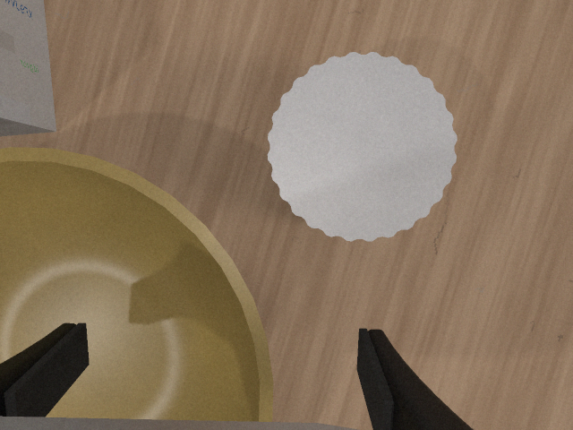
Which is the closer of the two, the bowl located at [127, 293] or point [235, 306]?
point [235, 306]

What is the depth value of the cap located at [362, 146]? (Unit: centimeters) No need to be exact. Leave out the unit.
10

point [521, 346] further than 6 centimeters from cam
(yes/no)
yes

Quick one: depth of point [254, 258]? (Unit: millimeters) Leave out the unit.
128

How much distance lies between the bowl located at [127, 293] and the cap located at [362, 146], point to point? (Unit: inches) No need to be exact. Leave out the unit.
3

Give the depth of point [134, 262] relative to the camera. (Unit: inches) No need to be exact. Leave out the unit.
5

